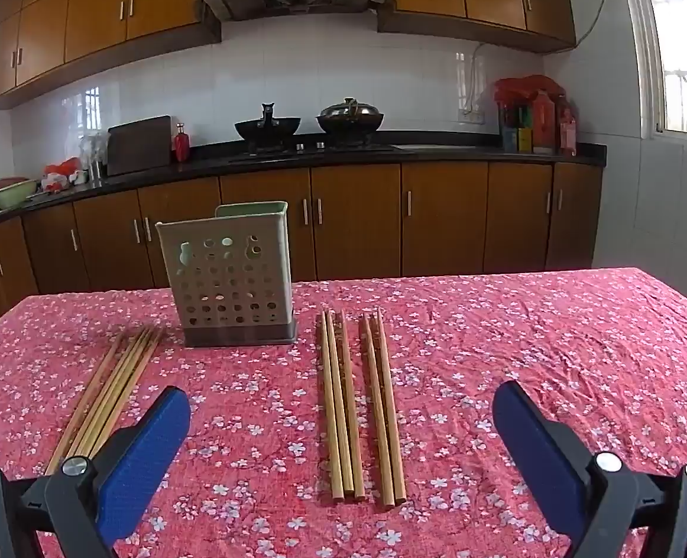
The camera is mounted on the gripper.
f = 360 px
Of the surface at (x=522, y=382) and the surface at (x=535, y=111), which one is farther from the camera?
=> The surface at (x=535, y=111)
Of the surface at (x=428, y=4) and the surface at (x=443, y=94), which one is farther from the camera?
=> The surface at (x=443, y=94)
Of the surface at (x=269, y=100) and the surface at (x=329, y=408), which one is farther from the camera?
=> The surface at (x=269, y=100)
